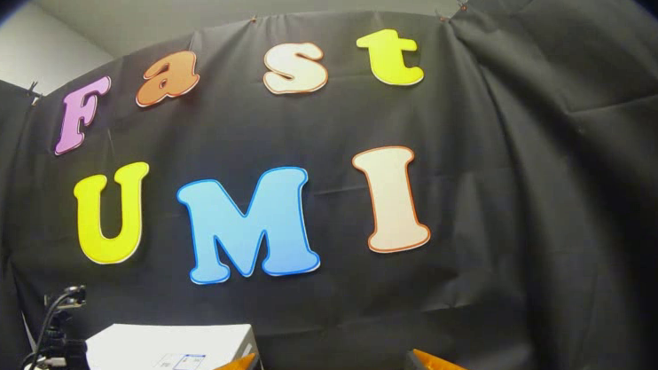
Please report the distance between the lens and pixel (317, 357). I need it in centimetres. Tell me briefly.
It's about 61.8 cm away.
How far from the camera would you say pixel (477, 140) is, in centimetres? Tell me briefly.
It's roughly 75.7 cm from the lens.
Work out how far pixel (428, 294) is from the camera's viewpoint. I need it in centimetres. Tell me briefly.
Approximately 67.2 cm.
